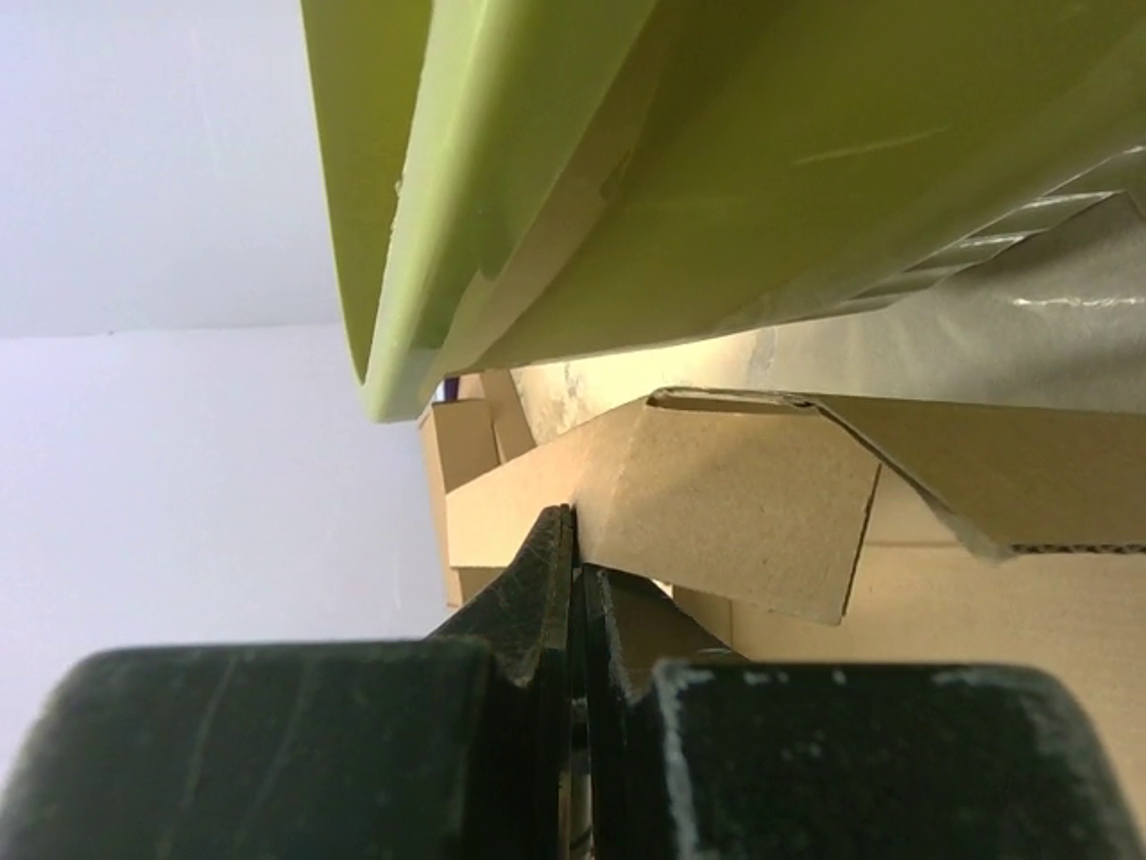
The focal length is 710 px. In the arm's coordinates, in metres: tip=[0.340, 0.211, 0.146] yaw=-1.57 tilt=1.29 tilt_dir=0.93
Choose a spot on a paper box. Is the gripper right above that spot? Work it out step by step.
Paper box: pixel (745, 497)
Where the gripper would land: (1031, 464)
Offset right in the picture ~ 0.049 m, after correcting for the viewing angle (in raw pixels, the point is left of the landing spot)
Offset up in the picture ~ 0.022 m, after correcting for the viewing angle (in raw pixels, the point is below the landing spot)
Picture right, in the arm's axes = (cos(yaw), sin(yaw)) = (cos(-1.57), sin(-1.57)) = (0.001, -1.000)
Picture up, in the arm's axes = (-sin(yaw), cos(yaw)) = (1.000, 0.001)
Move = offset right * picture right + offset up * picture up = 0.049 * (0.001, -1.000) + 0.022 * (1.000, 0.001) = (0.022, -0.049) m
Goal = tip + move = (0.340, 0.211) + (0.022, -0.049) = (0.362, 0.162) m
Length of the move = sqrt(0.022**2 + (-0.049)**2) = 0.054 m
Lined up (within 0.02 m)? 0.054 >= 0.02, so no
